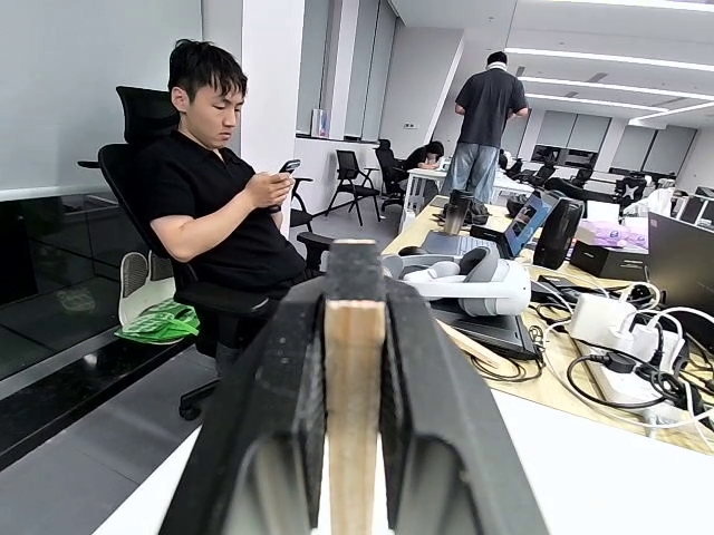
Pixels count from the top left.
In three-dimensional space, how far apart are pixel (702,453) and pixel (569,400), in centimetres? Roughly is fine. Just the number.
15
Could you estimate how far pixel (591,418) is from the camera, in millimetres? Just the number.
443
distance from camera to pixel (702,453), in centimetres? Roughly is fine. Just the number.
40
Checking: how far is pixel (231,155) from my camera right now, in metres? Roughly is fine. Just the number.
1.03
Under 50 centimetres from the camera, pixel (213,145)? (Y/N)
N.
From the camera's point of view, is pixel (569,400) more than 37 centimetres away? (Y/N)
Y.
